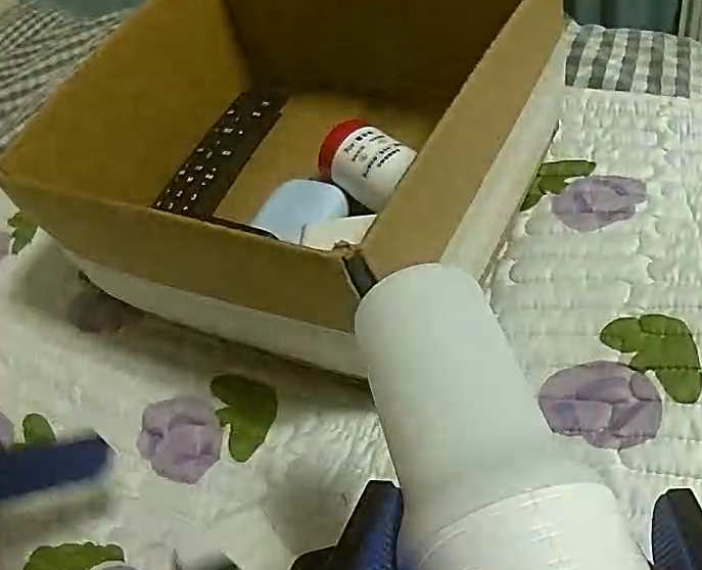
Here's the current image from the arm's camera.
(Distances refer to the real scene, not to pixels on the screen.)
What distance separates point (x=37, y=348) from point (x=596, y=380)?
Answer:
11.7 inches
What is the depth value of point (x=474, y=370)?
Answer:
5.0 inches
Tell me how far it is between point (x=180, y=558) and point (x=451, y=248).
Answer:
6.3 inches
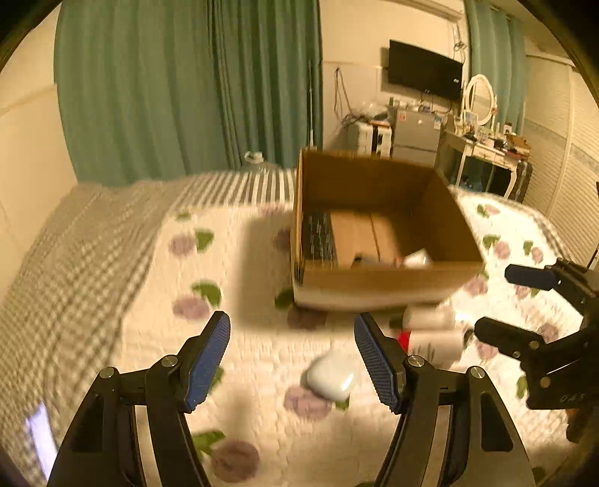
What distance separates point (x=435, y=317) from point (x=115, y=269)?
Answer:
17.9 inches
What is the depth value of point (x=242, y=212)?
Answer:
14.9 inches
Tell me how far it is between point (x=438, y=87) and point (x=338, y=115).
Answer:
39.5 inches
